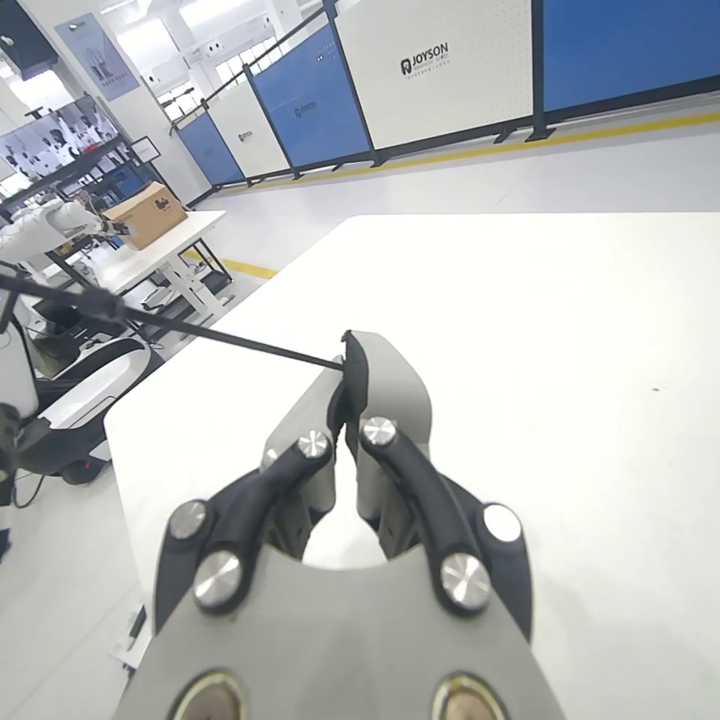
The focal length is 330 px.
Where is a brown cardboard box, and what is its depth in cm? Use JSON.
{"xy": [149, 213], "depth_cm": 146.5}
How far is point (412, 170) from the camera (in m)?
2.368
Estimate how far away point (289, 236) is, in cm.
256.6
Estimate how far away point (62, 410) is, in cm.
138.9
